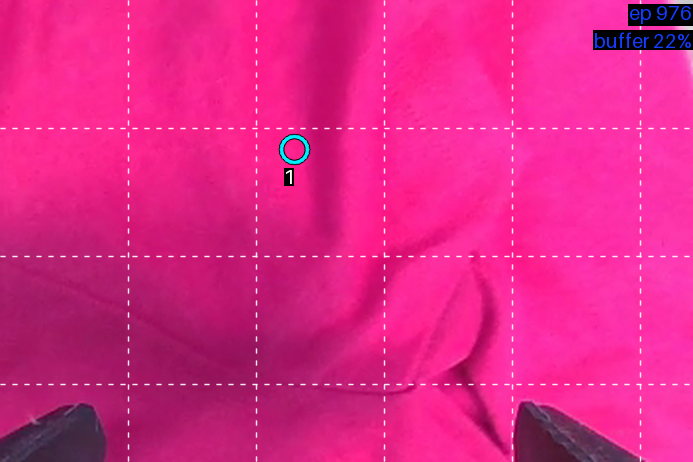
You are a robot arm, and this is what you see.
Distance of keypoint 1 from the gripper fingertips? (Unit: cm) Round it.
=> 7
